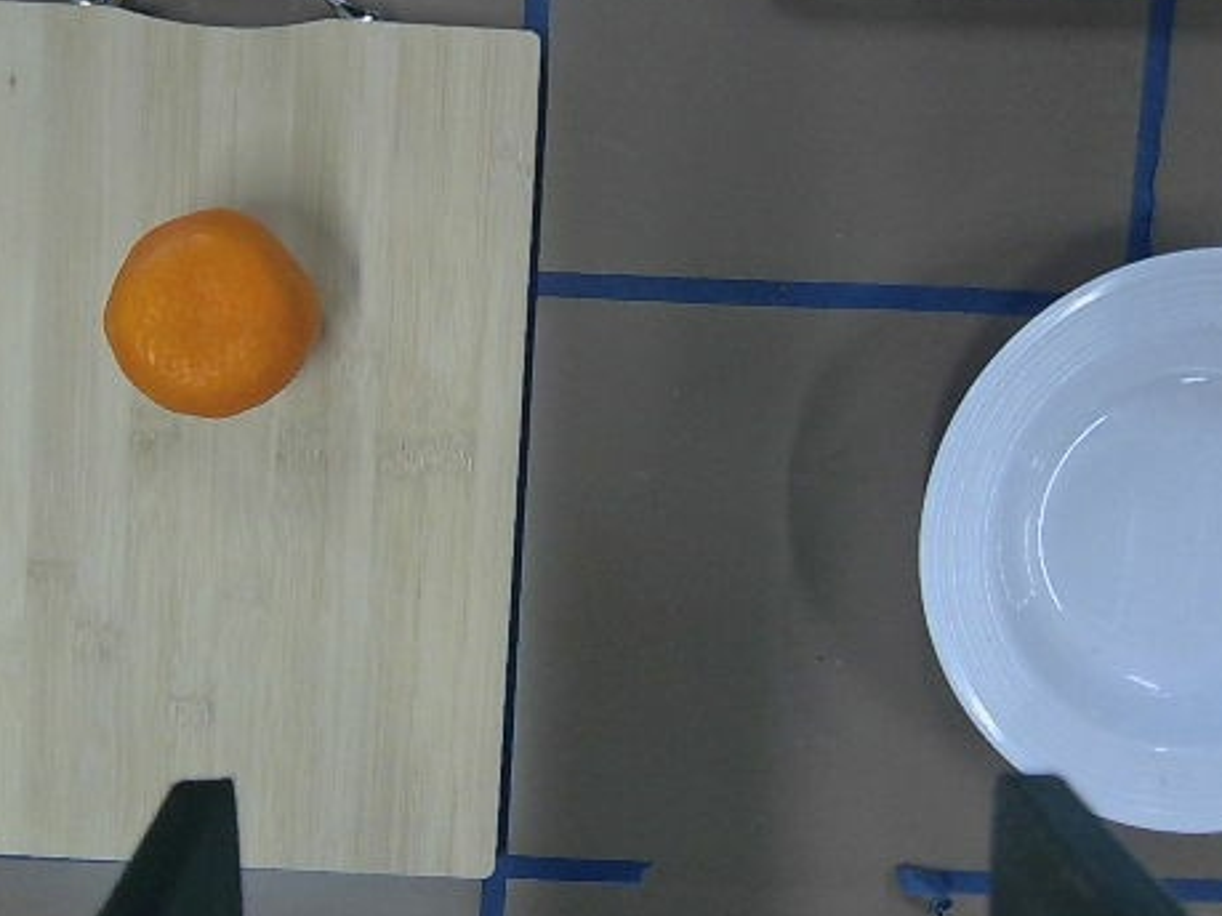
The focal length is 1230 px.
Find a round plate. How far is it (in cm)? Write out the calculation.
Position in the image: (1138, 557)
Edge pixels: (1134, 264), (1134, 824)
Size in the image = 824 − 264 = 560 px
Physical size ≈ 21.4 cm
Distance from the camera = focal length × physical size / size in the image = 1230 × 21.4 / 560 = 47.0 cm
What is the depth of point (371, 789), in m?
0.49
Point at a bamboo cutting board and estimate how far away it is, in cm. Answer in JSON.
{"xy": [150, 597], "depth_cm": 48.9}
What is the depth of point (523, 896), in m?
0.51
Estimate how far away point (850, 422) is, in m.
0.49
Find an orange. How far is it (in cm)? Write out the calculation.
Position in the image: (214, 312)
Edge pixels: (137, 243), (282, 388)
Size in the image = √((282 − 137)² + (388 − 243)²) = 205 px
Physical size ≈ 6.9 cm
Distance from the camera = focal length × physical size / size in the image = 1230 × 6.9 / 205 = 41.4 cm
